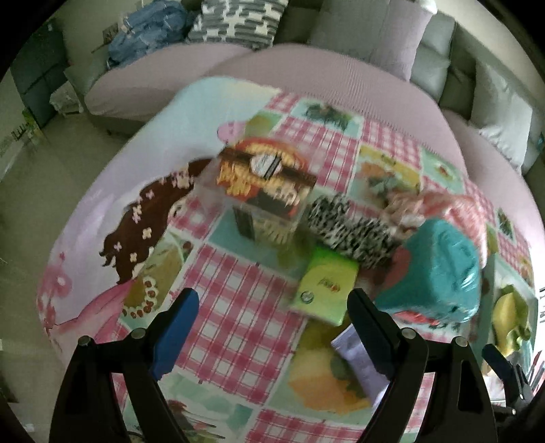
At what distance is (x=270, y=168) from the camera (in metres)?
0.174

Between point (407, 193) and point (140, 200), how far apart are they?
1.098ft

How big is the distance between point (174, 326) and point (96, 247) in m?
0.207

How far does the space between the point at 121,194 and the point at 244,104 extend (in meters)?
0.247

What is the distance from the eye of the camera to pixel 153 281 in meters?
0.185

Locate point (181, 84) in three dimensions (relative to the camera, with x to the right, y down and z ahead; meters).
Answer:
(-0.259, -0.430, 0.445)

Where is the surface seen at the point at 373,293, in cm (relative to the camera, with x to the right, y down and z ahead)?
(10.5, 6.2, 19.3)

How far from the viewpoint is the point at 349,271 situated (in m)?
0.178

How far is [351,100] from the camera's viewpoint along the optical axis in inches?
14.56

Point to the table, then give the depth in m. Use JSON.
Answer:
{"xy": [238, 327], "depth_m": 0.174}

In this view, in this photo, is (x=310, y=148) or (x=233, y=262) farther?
(x=310, y=148)

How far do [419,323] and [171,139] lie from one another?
1.341 feet

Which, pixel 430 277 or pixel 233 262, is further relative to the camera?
pixel 233 262

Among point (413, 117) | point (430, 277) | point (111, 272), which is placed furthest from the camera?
point (413, 117)

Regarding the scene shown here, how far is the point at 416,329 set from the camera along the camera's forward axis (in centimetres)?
17.4

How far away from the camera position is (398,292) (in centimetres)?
15.2

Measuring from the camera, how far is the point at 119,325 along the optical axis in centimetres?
16.1

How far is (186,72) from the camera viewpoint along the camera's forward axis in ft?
1.482
